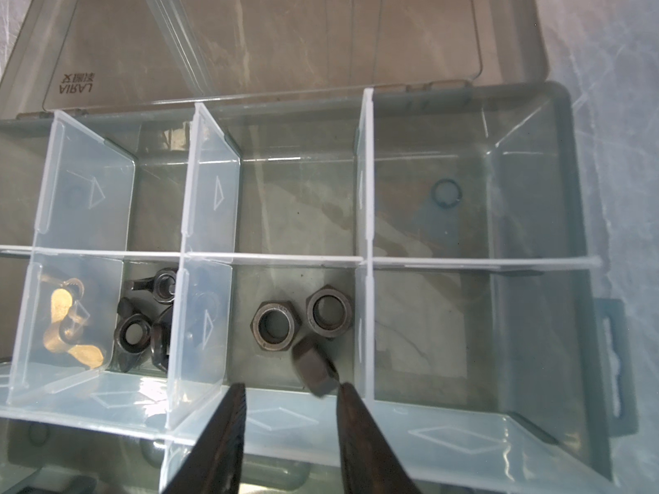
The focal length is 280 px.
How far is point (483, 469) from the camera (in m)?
0.09
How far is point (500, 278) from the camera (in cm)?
13.9
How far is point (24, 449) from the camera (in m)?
0.17
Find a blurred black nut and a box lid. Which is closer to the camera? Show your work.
Blurred black nut: at (315, 369), depth ≈ 12.8 cm
Box lid: at (289, 46), depth ≈ 18.2 cm
Comparison: 12.8 < 18.2
Answer: blurred black nut
